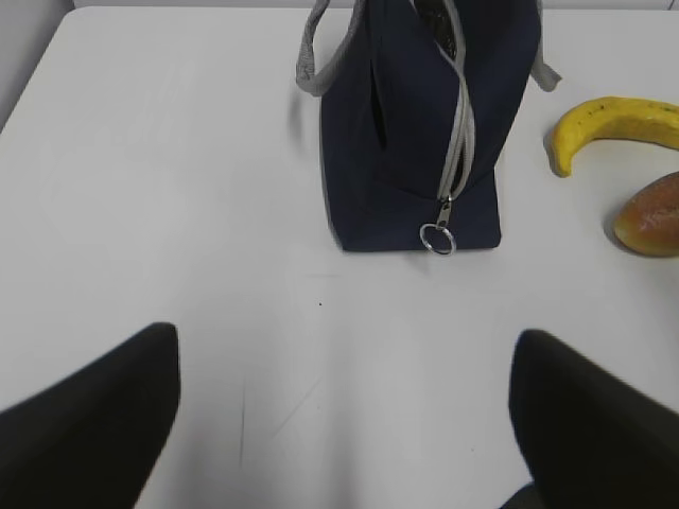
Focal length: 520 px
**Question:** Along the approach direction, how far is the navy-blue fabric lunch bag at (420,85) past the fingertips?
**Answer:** 0.234 m

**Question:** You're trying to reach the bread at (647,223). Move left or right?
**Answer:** Right

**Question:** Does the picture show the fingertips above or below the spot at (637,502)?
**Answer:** Above

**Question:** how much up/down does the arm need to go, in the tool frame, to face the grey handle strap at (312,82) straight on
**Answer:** Up by 0.036 m

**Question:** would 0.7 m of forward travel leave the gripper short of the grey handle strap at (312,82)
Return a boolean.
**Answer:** False

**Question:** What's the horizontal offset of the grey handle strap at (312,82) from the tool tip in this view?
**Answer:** Left by 0.028 m

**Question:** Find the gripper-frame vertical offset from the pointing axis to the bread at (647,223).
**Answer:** Down by 0.068 m

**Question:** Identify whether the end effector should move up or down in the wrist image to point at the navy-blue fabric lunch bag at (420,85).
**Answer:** Up

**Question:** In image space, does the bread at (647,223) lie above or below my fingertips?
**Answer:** Above

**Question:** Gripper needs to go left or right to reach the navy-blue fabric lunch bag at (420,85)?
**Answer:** Right

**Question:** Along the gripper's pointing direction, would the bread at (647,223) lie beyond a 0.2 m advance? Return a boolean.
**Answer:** True

